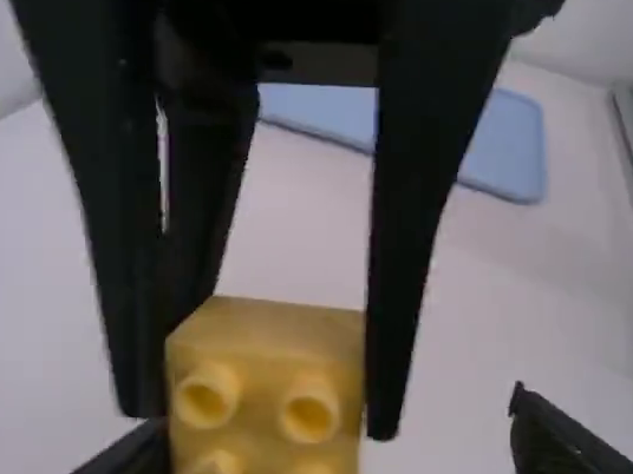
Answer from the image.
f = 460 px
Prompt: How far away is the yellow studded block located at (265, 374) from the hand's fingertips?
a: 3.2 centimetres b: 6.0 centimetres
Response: a: 3.2 centimetres

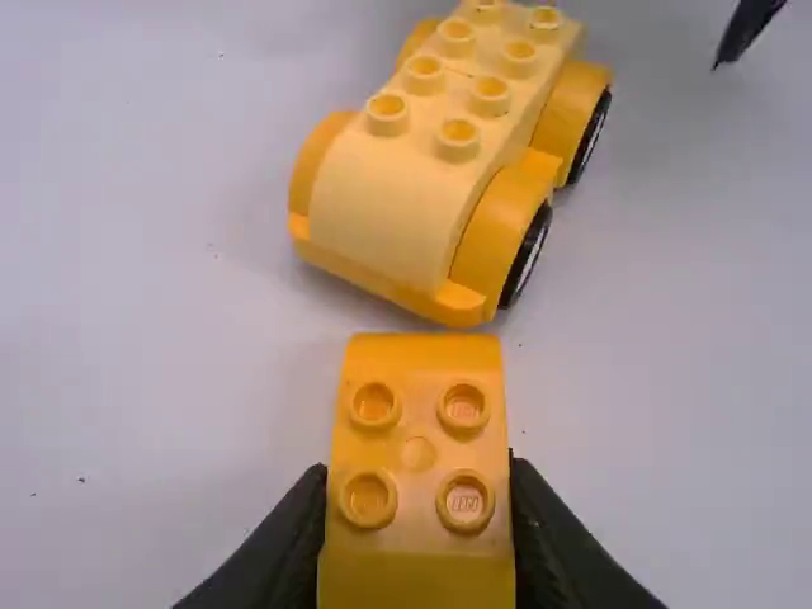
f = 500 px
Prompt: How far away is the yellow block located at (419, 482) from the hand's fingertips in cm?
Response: 1.2 centimetres

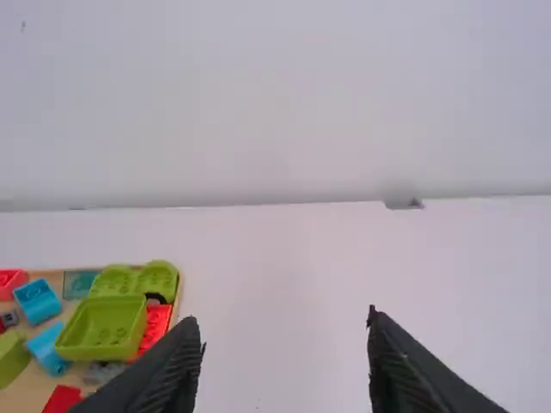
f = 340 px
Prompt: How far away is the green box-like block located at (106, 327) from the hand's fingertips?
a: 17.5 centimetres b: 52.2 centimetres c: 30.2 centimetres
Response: c: 30.2 centimetres

